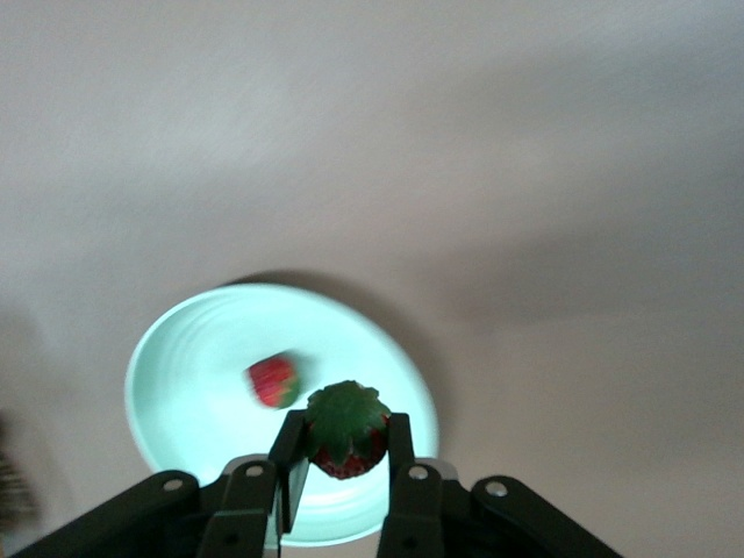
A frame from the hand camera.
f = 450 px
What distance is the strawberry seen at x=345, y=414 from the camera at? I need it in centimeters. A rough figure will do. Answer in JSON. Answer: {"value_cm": 14}
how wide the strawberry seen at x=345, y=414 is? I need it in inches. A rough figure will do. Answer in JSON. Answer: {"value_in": 1}
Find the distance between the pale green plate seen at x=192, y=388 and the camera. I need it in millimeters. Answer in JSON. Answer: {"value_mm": 310}
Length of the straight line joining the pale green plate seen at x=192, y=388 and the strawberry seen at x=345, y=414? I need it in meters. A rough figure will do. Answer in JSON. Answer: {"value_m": 0.20}
